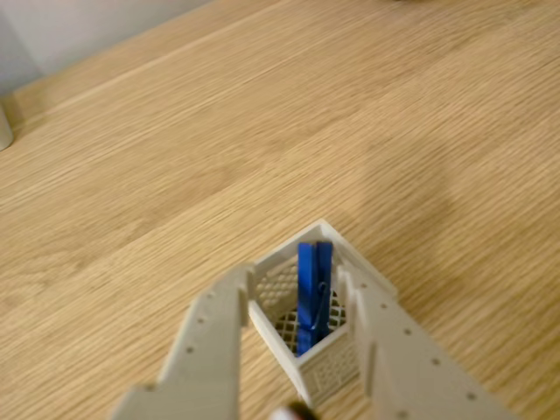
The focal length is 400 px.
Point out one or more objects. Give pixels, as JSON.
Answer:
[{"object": "peg", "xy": [311, 293]}, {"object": "crate", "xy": [337, 363]}]

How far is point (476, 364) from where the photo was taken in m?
0.147

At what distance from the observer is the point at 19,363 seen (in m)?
0.174

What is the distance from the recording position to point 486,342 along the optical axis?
152 mm

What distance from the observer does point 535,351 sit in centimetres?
14.2
